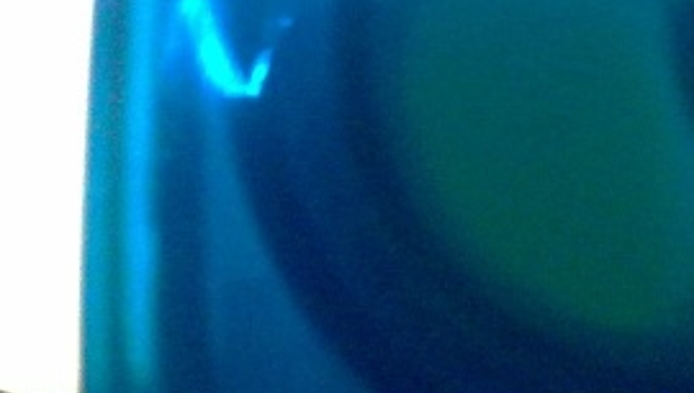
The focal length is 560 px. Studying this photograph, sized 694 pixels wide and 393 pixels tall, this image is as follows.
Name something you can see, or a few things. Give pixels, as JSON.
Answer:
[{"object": "blue container", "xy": [474, 214]}]

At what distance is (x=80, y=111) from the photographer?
0.790 feet

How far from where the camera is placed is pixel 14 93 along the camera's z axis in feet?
0.808

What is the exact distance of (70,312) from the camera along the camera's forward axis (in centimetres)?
22.5

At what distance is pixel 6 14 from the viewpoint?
0.836 ft

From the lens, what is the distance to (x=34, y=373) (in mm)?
221

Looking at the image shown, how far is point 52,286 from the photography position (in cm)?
22.7

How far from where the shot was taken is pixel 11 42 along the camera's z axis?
0.826 feet
